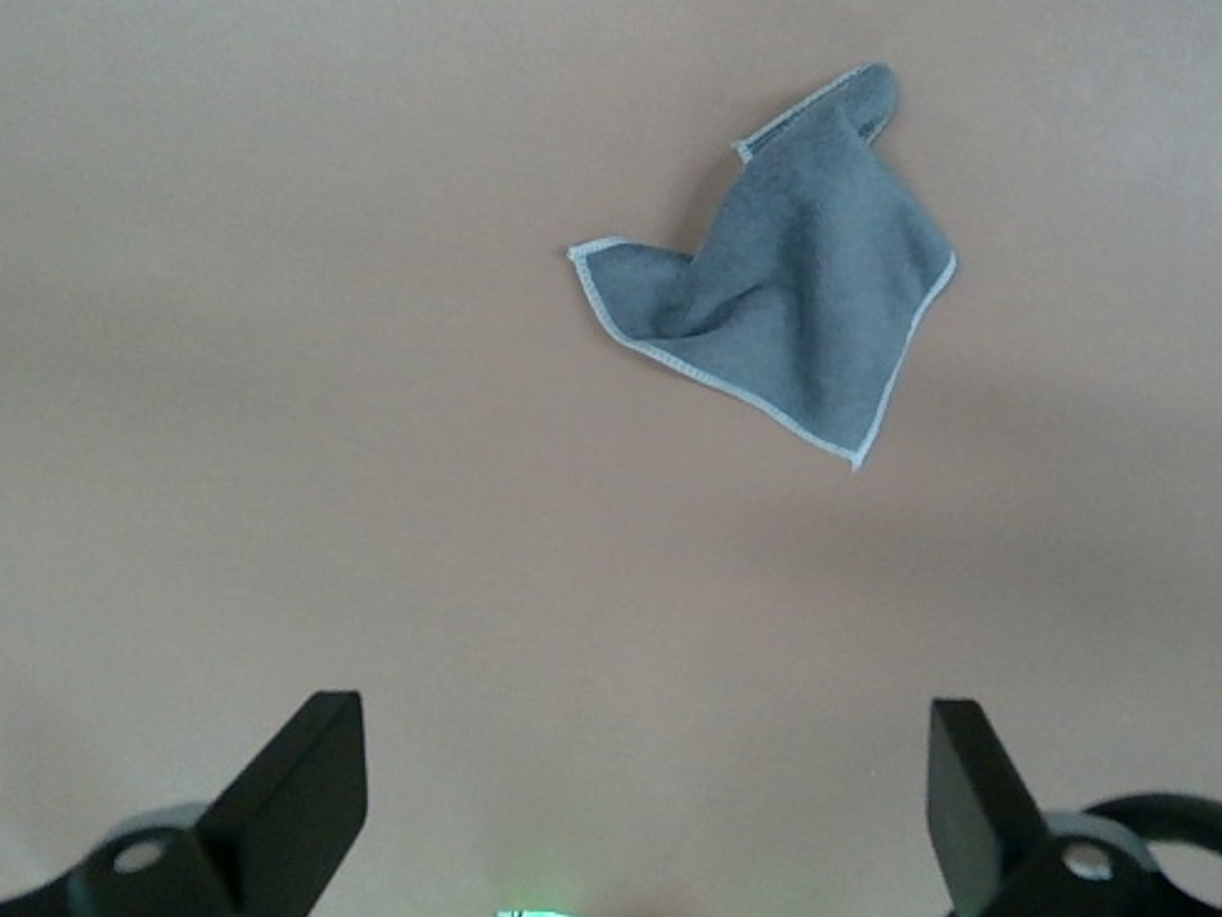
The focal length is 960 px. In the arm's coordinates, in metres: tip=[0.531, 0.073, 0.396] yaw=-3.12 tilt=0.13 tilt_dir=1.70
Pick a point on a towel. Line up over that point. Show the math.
Towel: pixel (793, 314)
Where the gripper would land: (683, 307)
Gap right in the picture: about 0.062 m
Gap up in the picture: about -0.004 m
Picture right, in the arm's axes = (cos(yaw), sin(yaw)) = (cos(-3.12), sin(-3.12)) = (-1.000, -0.022)
Picture up, in the arm's axes = (-sin(yaw), cos(yaw)) = (0.022, -1.000)
Move = gap right * picture right + gap up * picture up = 0.062 * (-1.000, -0.022) + (-0.004) * (0.022, -1.000) = (-0.062, 0.003) m
New position = tip + move = (0.531, 0.073) + (-0.062, 0.003) = (0.469, 0.076) m
Distance to move = sqrt((-0.062)^2 + 0.003^2) = 0.062 m
Already lined up (within 0.02 m)? 0.062 >= 0.02, so no
